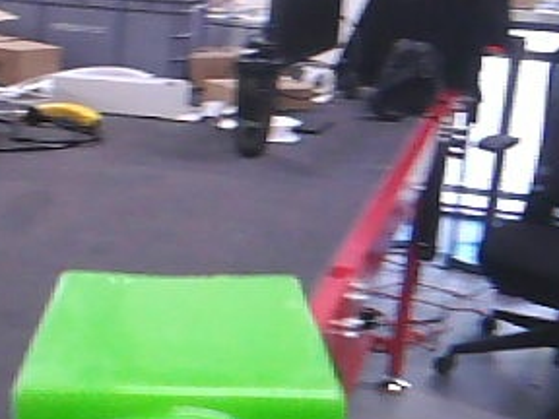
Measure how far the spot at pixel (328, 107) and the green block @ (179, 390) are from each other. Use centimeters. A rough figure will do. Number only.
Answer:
225
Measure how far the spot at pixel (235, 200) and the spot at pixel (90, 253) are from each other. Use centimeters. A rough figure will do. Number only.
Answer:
34
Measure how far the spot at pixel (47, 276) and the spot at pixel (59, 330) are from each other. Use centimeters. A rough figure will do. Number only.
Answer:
100
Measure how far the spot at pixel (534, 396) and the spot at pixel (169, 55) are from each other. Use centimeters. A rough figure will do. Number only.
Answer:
131
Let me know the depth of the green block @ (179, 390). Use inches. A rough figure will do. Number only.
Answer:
4
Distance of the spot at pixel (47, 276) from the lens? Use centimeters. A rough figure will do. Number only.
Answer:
107
